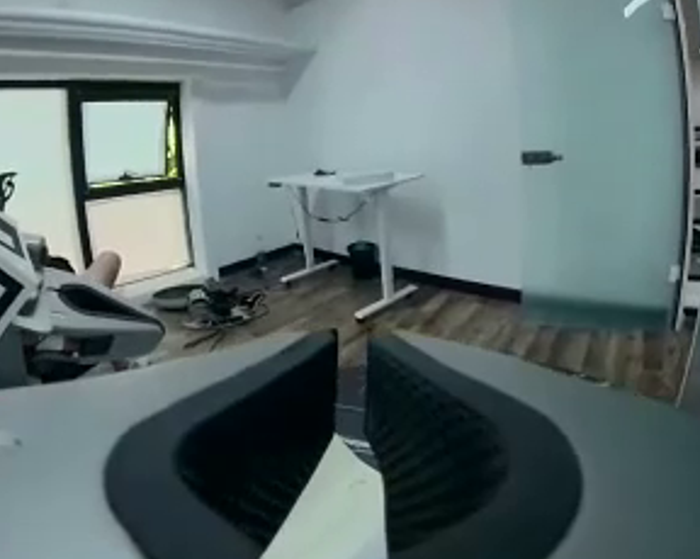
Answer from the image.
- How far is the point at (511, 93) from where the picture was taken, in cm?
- 190.3 cm, roughly.
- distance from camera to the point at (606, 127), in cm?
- Close to 158.8 cm.
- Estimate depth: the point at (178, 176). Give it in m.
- Roughly 3.117 m.
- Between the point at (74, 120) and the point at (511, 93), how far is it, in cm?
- Just about 322.7 cm.
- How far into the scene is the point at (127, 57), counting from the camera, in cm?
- 221.8 cm.
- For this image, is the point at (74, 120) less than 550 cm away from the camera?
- Yes
